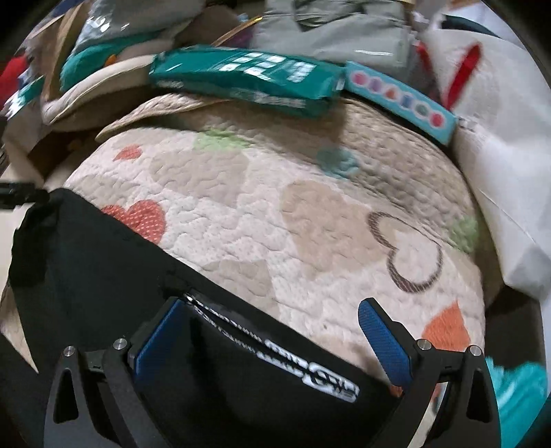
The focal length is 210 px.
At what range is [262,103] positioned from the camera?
0.192 meters

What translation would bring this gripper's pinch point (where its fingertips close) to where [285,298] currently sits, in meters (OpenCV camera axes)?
(0.006, 0.007, 0.013)

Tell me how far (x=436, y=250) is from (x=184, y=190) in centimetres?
28.0

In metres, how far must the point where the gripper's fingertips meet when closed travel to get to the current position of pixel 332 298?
0.046

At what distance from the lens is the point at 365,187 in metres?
0.216

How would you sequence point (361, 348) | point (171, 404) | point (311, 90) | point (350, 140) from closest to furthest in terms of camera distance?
point (171, 404) → point (361, 348) → point (311, 90) → point (350, 140)

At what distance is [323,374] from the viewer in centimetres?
10.4

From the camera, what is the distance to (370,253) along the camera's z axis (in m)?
0.173

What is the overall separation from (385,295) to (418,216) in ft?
0.395

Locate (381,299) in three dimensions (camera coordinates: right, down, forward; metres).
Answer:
(0.085, 0.051, 0.149)

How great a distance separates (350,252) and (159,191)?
184 mm

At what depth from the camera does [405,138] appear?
0.202m

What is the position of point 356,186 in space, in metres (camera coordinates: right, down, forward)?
(0.092, -0.055, 0.219)

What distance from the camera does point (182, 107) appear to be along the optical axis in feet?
0.744

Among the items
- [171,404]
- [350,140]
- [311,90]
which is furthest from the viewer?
[350,140]

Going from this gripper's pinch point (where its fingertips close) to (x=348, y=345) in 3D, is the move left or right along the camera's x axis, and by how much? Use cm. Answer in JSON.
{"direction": "right", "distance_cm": 5.1}

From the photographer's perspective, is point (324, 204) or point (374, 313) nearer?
point (374, 313)

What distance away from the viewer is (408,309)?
145mm

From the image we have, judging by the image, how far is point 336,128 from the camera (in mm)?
210

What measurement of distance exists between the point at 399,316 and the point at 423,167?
0.176 meters

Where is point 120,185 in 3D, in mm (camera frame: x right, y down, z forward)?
(-162, -53, 173)

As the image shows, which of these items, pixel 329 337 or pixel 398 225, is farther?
pixel 398 225

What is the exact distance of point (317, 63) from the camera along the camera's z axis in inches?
7.75

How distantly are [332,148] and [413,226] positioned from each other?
0.129 metres

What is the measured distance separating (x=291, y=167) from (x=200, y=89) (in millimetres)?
159

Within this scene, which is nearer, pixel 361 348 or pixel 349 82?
pixel 361 348

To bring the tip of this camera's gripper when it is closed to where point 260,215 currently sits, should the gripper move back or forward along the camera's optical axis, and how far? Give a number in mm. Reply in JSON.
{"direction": "forward", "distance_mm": 51}
